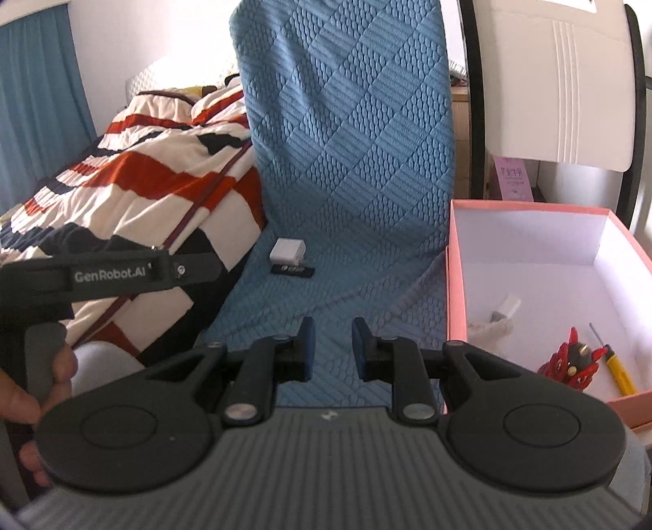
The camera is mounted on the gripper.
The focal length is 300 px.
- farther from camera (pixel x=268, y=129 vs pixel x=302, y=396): Pixel x=268, y=129.
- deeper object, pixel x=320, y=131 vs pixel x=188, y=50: Pixel x=188, y=50.
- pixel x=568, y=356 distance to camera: 20.7 cm.
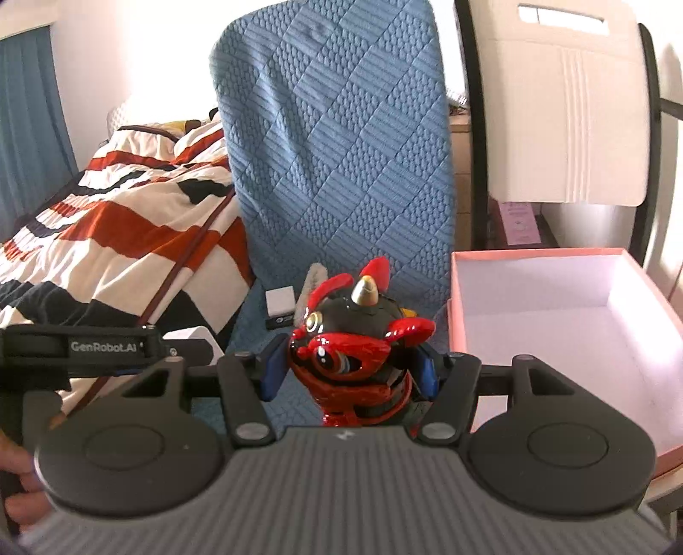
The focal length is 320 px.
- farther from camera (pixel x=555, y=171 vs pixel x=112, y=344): Pixel x=555, y=171.
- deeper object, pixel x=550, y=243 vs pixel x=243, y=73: Pixel x=550, y=243.
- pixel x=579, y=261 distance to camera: 37.8 cm.
